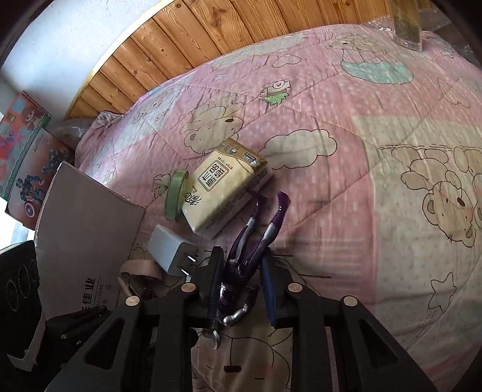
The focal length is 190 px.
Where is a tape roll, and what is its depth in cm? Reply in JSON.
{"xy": [173, 207], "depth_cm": 14.6}
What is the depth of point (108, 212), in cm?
16.5
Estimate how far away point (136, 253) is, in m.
0.188
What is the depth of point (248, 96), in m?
0.215
